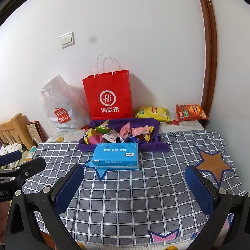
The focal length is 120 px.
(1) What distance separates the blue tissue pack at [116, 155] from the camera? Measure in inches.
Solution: The camera is 14.9 in from the blue tissue pack at [116, 155].
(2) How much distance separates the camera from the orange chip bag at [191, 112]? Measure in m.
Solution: Roughly 0.604 m.
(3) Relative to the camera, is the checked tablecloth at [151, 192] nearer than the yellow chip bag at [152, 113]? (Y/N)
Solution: Y
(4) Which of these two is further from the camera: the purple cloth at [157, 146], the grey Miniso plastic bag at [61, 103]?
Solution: The grey Miniso plastic bag is the more distant one.
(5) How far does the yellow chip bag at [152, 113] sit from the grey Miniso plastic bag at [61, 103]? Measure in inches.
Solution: 19.3 in
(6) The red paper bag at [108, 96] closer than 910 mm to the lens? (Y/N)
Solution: Y
